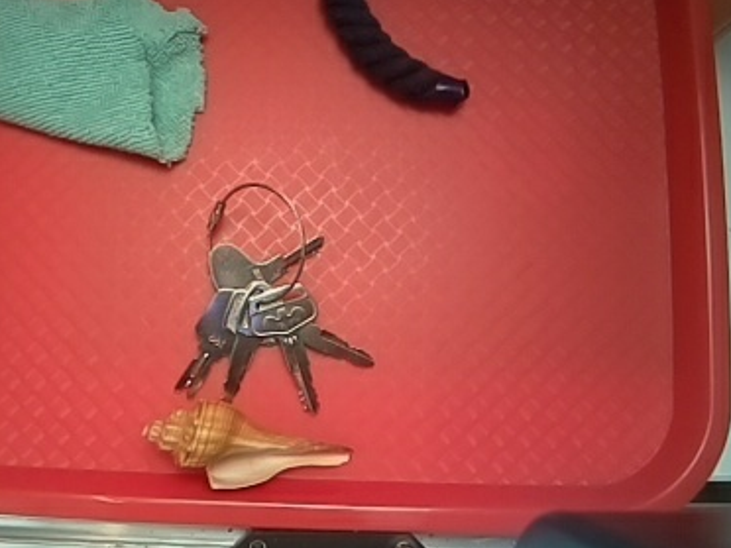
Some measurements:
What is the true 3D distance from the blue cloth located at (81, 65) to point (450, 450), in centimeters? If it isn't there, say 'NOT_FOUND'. Roughly 24.4 cm.
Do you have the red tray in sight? Yes.
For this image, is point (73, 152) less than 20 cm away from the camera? No.
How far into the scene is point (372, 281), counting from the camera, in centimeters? Roughly 30.0 cm.
